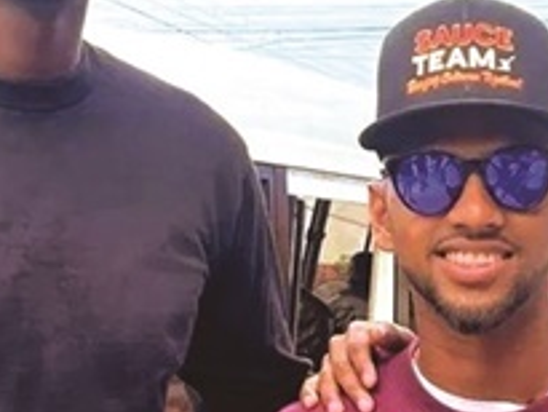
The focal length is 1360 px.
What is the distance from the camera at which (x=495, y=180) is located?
6.23ft

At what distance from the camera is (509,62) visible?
1905 mm

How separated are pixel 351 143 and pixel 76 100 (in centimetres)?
424

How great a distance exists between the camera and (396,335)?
6.69 feet

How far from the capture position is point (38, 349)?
1.90 meters

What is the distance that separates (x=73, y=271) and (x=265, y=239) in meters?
0.47

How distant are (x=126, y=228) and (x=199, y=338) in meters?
0.36

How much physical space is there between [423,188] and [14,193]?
57 cm

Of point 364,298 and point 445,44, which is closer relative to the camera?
point 445,44

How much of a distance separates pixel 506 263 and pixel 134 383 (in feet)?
1.83

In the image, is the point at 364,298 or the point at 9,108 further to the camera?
the point at 364,298

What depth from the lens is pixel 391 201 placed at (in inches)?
77.9

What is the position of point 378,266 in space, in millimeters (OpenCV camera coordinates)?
(485, 280, 6305)

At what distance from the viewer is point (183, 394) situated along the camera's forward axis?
3519 mm

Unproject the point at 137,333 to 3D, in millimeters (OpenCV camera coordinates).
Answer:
(-192, 181, 1978)

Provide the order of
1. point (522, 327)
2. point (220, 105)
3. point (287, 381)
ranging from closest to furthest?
point (522, 327) → point (287, 381) → point (220, 105)

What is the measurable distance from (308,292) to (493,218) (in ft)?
13.8

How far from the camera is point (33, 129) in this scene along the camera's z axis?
6.48ft

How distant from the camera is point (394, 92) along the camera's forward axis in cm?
196

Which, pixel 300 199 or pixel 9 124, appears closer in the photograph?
pixel 9 124

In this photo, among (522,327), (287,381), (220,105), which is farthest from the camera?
(220,105)

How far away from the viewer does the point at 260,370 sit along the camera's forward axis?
2.39 meters

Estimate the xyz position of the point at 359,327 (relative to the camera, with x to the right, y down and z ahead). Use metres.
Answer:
(0.13, 0.19, 2.08)
